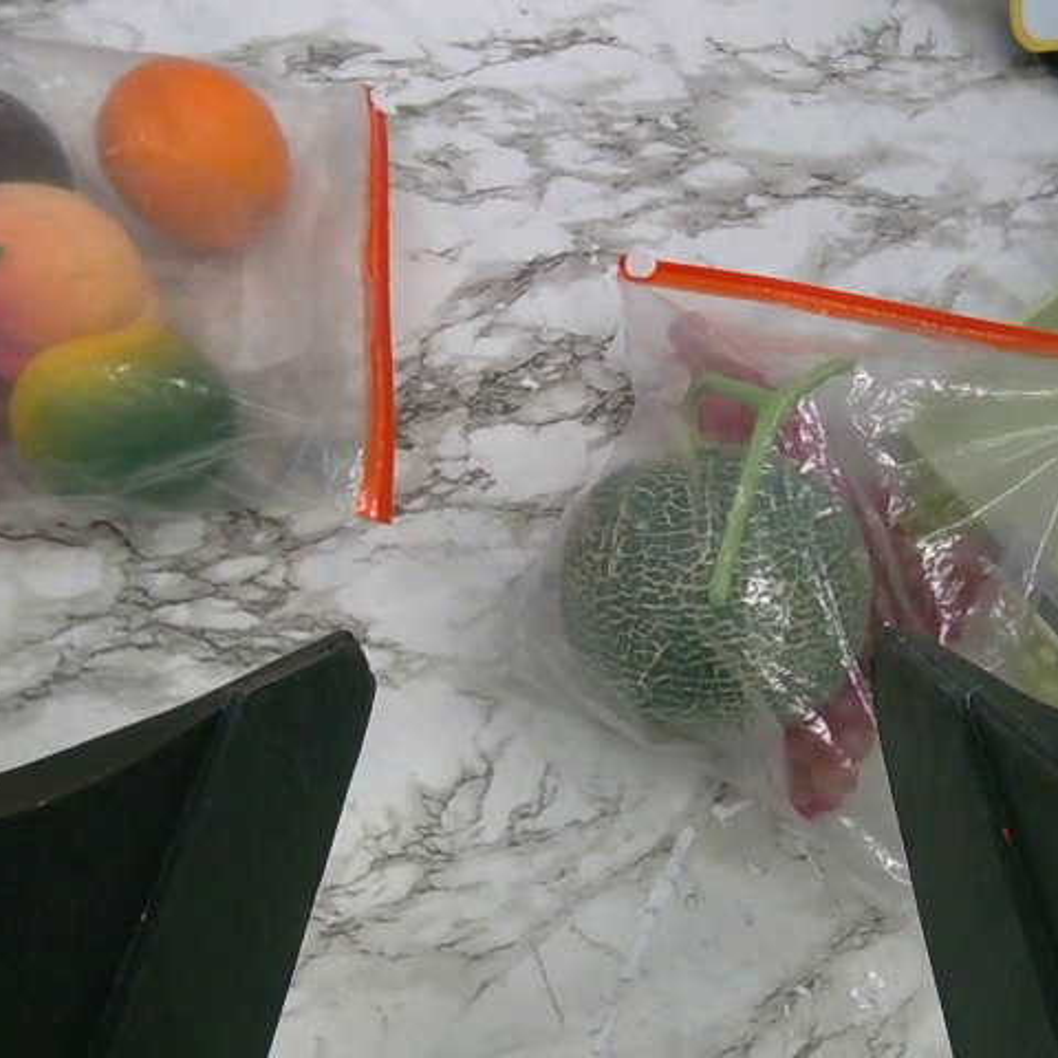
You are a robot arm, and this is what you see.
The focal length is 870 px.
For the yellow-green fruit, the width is seventy-four millimetres.
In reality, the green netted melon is one hundred nine millimetres wide.
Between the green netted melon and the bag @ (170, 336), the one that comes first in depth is the green netted melon.
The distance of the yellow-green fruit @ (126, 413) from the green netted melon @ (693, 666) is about two hundred twenty millimetres.
